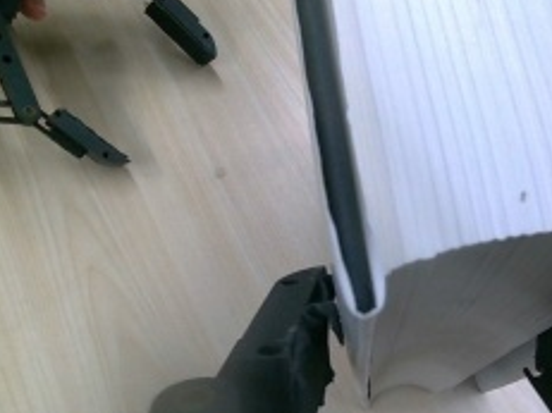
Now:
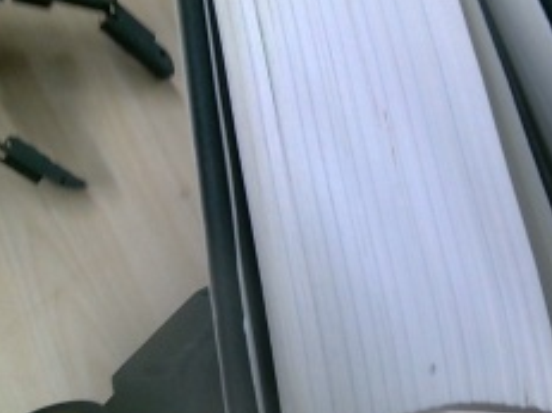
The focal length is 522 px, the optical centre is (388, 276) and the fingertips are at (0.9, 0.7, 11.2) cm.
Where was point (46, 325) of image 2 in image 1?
[78, 301]
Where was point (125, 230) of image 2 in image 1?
[160, 208]
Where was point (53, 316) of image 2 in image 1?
[85, 292]
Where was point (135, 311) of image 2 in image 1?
[168, 289]
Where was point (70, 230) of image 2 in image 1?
[106, 207]
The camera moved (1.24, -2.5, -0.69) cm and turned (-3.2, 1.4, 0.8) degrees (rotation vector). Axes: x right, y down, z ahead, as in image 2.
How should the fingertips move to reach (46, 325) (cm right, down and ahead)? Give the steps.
Match in image 1: (78, 301)
Lens distortion: small
Corrected for the turn = (78, 301) rotated by (3.2, -1.4, -0.8) degrees = (61, 276)
Parallax in y = 276 - 325 = -49 px
Pixels from centre = 276 - 276 = 0 px
Depth = (focal length * move down - pixels from centre * move ahead) / parallax = (522 * (-2.5) - 0 * (-0.69)) / (-49) = (-1305 - 0) / (-49) = -1305 / (-49) = 26.6 cm
Right of the camera: about -17.7 cm
Down from the camera: about 2.6 cm
Offset = (right, down, depth) - fingertips = (-17.7, 2.6, 26.6) - (0.9, 0.7, 11.2) = (-18.6, 1.9, 15.4) cm
Would closing now pinch that exact spot? no
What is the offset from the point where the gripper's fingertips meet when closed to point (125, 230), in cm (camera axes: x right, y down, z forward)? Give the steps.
Match in image 1: (160, 208)
Lens distortion: small
Corrected for the turn = (160, 208) rotated by (3.2, -1.4, -0.8) degrees = (141, 181)
Parallax in y = 181 - 230 = -49 px
Pixels from centre = 181 - 276 = -95 px
Depth = (focal length * move down - pixels from centre * move ahead) / parallax = (522 * (-2.5) - (-95) * (-0.69)) / (-49) = (-1305 - 65.55) / (-49) = -1370.55 / (-49) = 28.0 cm
Right of the camera = (x - centre x) * depth / focal length = (125 - 388) * 28.0 / 522 = -14.1 cm
Down from the camera = (y - centre y) * depth / focal length = (230 - 276) * 28.0 / 522 = -2.5 cm
Offset = (right, down, depth) - fingertips = (-14.1, -2.5, 28.0) - (0.9, 0.7, 11.2) = (-15.0, -3.2, 16.8) cm
Would closing now pinch that exact spot? no
